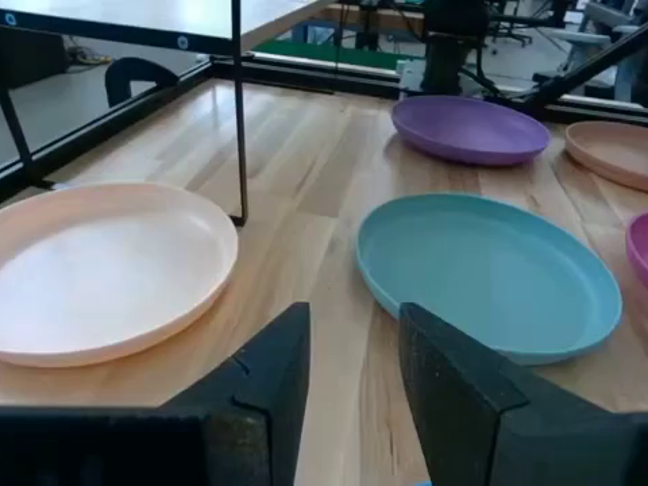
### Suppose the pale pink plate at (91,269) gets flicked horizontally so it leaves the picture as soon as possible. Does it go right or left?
Left.

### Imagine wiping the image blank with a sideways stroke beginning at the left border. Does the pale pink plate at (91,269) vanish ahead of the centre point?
Yes.

